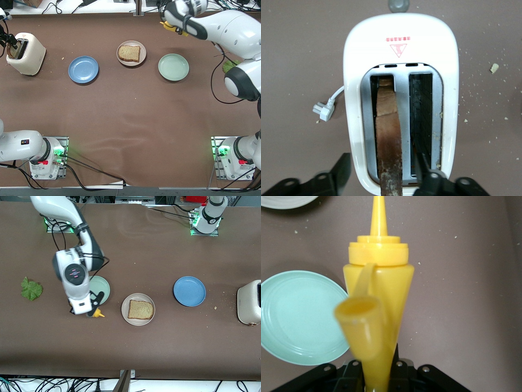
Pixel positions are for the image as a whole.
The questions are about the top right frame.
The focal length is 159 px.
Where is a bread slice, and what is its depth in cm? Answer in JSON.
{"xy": [387, 143], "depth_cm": 11.6}
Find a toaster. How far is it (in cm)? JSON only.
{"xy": [399, 93], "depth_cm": 17.3}
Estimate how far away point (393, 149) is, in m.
0.12
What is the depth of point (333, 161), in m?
0.37
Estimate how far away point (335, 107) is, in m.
0.34
